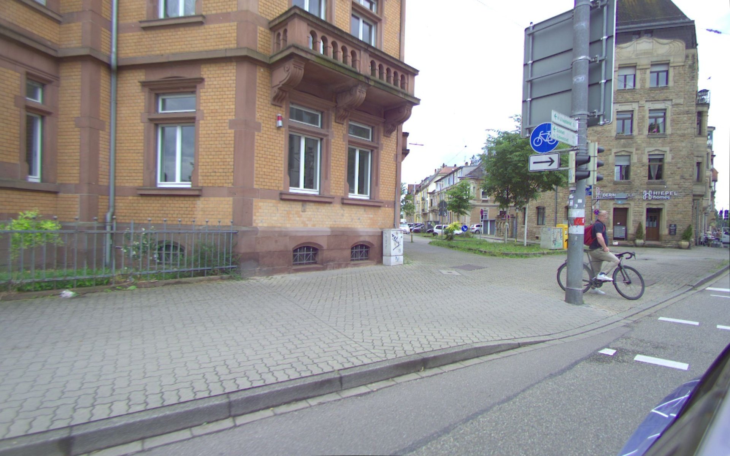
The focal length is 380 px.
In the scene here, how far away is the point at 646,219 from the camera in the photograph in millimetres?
29720

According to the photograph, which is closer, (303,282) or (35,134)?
(303,282)

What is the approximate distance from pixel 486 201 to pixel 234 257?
6253cm

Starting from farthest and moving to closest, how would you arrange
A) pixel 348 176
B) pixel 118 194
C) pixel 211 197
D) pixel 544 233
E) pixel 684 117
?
pixel 684 117 → pixel 544 233 → pixel 348 176 → pixel 118 194 → pixel 211 197

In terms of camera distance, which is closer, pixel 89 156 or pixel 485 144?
pixel 89 156

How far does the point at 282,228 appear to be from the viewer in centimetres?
886

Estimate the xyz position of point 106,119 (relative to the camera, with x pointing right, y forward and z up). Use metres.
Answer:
(-5.91, 8.78, 2.33)

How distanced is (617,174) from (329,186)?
1178 inches

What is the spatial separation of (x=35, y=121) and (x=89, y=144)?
1.33m

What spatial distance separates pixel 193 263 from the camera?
8033 mm

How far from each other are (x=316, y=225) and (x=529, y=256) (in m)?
9.33

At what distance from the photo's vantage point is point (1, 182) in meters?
7.48

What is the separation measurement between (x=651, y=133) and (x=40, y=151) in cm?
3705

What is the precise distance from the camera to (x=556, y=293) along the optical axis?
26.1 ft

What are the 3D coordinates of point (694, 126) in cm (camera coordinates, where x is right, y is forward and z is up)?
(2544, 2875, 710)

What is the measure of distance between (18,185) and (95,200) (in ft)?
4.35

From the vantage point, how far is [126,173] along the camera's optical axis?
887cm

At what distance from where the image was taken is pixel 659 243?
96.7ft

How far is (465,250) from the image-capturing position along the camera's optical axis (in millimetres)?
17536

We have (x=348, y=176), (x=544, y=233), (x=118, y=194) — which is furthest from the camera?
(x=544, y=233)

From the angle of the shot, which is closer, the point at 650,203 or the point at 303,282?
the point at 303,282

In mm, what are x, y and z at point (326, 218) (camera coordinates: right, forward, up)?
(-876, 9888, 129)

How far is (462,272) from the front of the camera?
10026 millimetres
